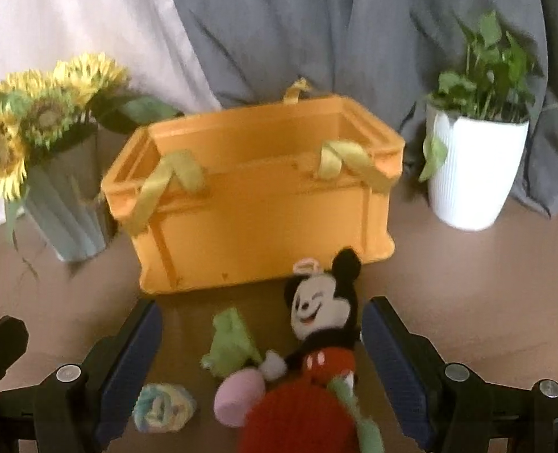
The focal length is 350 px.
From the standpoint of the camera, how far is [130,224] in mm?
307

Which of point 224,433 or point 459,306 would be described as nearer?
point 224,433

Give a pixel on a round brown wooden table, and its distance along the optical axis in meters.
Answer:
(541, 329), 0.274 meters

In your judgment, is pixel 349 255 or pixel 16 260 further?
pixel 16 260

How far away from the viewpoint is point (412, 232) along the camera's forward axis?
0.427m

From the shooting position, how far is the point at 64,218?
1.259 ft

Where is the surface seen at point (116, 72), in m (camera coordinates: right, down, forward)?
(-0.204, -0.194, 0.377)

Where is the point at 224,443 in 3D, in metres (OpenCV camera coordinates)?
(-0.040, 0.170, 0.234)

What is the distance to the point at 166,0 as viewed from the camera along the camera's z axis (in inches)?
17.08

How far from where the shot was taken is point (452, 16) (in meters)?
0.386

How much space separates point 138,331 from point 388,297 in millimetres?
300

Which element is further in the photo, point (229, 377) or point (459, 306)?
point (459, 306)

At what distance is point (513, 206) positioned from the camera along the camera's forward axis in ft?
1.466

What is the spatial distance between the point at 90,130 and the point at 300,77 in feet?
0.985

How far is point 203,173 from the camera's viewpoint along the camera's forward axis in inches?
11.47

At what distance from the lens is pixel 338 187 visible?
329 millimetres

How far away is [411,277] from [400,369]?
30.6cm

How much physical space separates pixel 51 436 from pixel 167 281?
1.032 ft

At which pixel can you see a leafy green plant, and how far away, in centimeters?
[490, 75], 32.3 centimeters

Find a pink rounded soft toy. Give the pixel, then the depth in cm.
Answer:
(237, 397), 23.3 cm
